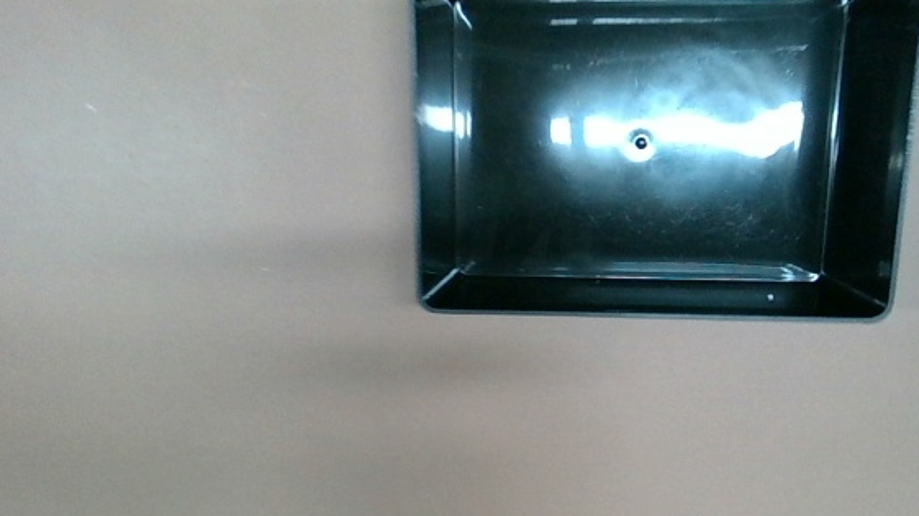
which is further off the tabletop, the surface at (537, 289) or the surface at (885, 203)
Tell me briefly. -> It's the surface at (885, 203).
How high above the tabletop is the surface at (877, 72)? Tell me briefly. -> Its height is 41 millimeters.
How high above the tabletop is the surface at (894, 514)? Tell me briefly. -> It's 0 millimeters up.
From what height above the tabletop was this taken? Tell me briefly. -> The camera is at 525 millimeters.
